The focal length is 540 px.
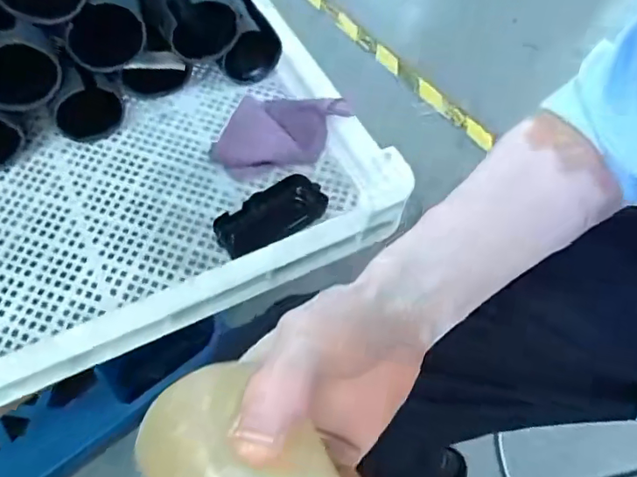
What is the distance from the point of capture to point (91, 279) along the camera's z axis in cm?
48.8

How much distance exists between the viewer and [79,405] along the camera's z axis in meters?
0.76

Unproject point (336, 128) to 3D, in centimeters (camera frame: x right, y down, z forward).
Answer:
(1.8, -11.2, 55.0)

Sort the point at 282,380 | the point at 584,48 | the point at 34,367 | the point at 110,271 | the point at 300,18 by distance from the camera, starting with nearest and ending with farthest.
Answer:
the point at 282,380 → the point at 34,367 → the point at 110,271 → the point at 300,18 → the point at 584,48

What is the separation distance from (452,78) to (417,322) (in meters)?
1.84

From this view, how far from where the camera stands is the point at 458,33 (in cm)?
183.7

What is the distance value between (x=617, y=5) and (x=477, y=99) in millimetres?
486

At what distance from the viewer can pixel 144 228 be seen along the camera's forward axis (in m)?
0.52

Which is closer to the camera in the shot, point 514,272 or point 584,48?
point 514,272

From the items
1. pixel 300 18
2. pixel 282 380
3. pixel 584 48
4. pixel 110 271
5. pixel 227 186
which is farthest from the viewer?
pixel 584 48

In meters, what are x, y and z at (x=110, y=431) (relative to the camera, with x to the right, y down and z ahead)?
(-0.301, 0.280, 0.763)

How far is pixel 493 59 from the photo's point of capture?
1880 mm

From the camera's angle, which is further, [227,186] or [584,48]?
[584,48]

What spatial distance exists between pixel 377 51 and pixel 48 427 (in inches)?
41.39

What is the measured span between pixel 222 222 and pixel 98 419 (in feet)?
1.46

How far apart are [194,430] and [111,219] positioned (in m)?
0.37

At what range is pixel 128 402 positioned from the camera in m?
0.78

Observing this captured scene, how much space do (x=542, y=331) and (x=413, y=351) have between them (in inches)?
4.50

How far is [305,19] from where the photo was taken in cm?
130.9

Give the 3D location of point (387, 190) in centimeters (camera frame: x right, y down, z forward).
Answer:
(6.1, -4.3, 48.4)

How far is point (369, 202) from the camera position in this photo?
489 millimetres

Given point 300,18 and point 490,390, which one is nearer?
point 490,390

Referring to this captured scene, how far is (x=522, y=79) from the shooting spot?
1.92 metres
